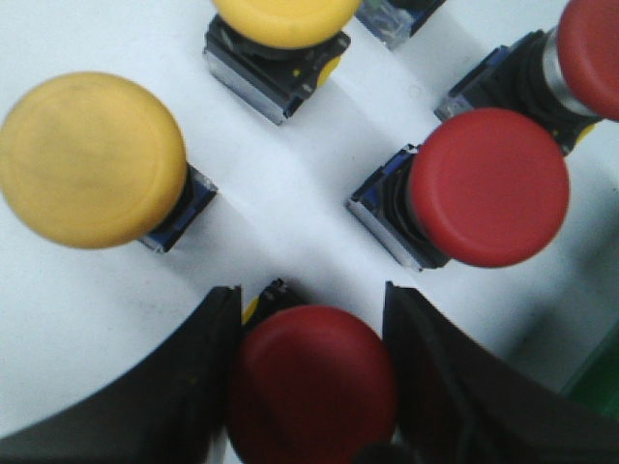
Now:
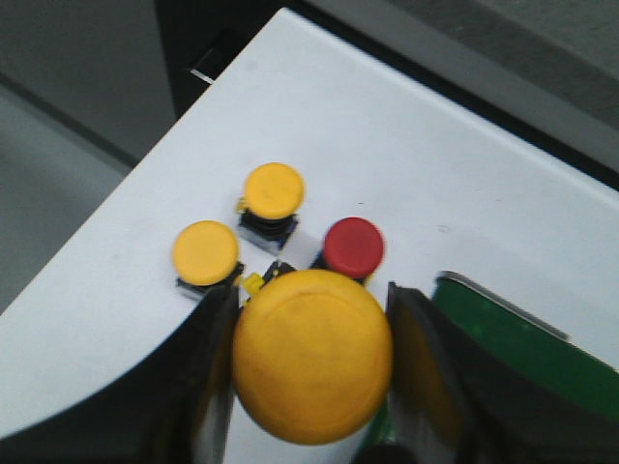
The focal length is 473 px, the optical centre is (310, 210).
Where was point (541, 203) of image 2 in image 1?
out of view
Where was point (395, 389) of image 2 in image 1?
on the gripper
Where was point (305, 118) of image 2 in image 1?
out of view
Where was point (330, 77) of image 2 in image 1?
out of view
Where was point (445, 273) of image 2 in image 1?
out of view
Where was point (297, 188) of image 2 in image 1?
out of view
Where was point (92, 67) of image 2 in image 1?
out of view
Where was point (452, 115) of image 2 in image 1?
out of view
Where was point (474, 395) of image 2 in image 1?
on the gripper
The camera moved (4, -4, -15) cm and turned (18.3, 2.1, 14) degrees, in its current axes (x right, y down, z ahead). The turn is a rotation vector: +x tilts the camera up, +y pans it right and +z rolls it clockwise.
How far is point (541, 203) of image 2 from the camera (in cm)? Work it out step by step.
Same point in image 1: out of view, so can't triangulate
Depth by eye ≈ 39.5 cm
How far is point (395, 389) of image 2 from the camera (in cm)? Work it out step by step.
Same point in image 1: it moves with the camera, so can't triangulate
Depth by eye ≈ 11.4 cm
